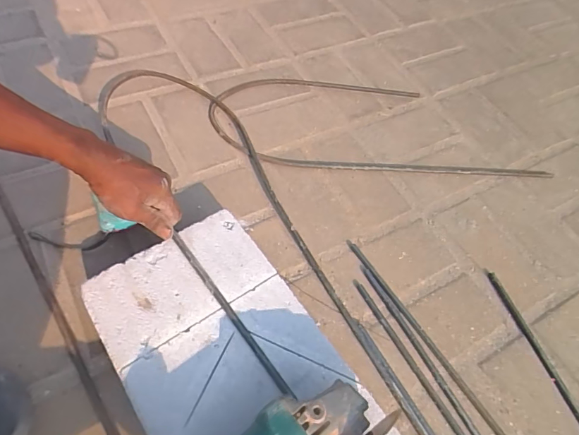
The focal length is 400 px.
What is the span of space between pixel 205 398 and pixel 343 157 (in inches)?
17.38

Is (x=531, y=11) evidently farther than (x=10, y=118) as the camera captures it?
Yes

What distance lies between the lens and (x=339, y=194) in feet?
2.168

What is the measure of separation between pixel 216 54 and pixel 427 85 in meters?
0.431

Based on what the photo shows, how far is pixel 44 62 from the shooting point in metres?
0.741

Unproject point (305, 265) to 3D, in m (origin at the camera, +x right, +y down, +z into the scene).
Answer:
(0.024, 0.069, 0.584)

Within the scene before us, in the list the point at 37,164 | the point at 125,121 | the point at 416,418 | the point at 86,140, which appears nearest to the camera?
the point at 86,140

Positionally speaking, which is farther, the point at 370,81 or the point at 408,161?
the point at 370,81

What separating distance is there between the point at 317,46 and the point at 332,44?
0.034 m

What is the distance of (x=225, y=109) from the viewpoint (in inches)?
28.47

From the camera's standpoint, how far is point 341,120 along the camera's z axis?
0.748 meters

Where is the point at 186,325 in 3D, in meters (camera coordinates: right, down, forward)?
(-0.114, 0.119, 0.446)

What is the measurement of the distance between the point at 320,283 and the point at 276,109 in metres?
0.355

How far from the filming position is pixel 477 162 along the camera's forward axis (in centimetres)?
72.1

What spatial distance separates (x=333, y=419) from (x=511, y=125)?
26.42 inches

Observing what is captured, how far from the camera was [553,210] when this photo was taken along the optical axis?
675mm

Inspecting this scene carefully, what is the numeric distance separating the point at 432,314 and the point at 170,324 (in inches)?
13.87

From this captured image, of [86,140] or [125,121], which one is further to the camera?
[125,121]

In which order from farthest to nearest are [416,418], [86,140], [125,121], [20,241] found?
[125,121]
[20,241]
[416,418]
[86,140]

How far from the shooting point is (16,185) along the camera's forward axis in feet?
1.927

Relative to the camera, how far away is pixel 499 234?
645 millimetres

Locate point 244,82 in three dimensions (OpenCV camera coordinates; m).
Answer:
(-0.088, -0.262, 0.777)

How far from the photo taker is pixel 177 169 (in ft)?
2.116
